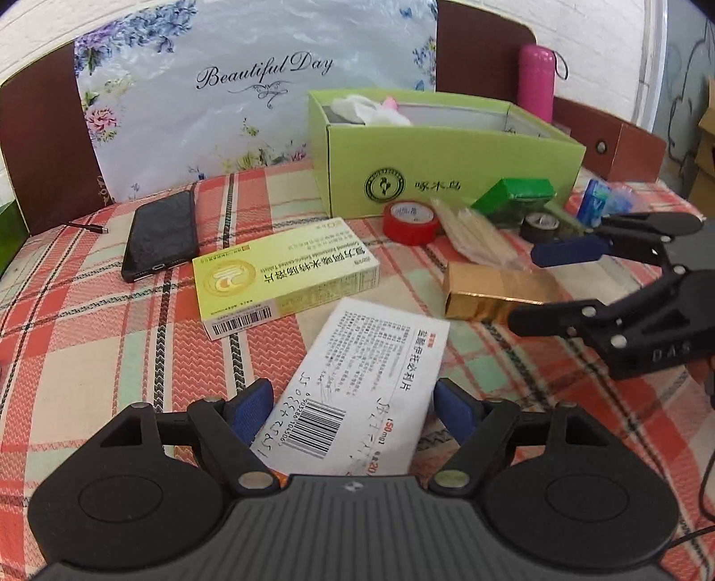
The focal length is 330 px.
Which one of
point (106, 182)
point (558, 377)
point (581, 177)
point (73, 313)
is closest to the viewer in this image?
point (558, 377)

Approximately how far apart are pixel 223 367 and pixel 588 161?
616 mm

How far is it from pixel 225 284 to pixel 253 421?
10.9 centimetres

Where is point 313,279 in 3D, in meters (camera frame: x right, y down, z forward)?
(-0.024, -0.014, 0.204)

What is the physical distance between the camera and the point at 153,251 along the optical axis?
24.8 centimetres

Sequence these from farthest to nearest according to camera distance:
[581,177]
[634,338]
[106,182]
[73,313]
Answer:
[581,177] → [106,182] → [73,313] → [634,338]

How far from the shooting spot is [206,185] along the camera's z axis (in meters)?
0.359

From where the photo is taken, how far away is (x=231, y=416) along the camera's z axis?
102 millimetres

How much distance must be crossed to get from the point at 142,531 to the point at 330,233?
220 mm

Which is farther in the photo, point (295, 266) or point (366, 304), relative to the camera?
point (295, 266)

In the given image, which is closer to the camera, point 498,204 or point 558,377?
point 558,377

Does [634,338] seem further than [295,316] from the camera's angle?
No

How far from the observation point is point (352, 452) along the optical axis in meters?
0.124

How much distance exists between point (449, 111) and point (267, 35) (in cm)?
25.2

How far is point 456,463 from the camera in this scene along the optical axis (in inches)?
2.55

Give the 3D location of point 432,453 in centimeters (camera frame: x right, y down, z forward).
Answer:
(3.7, 7.0, 13.9)

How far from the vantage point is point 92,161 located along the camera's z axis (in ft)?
1.012

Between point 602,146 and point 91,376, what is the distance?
27.70 inches

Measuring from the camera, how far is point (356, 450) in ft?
0.408

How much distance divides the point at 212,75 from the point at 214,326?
0.326 meters

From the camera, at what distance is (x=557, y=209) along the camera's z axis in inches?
11.33

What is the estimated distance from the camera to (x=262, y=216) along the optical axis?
0.293m

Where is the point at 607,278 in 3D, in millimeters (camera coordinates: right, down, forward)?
(238, -22, 243)
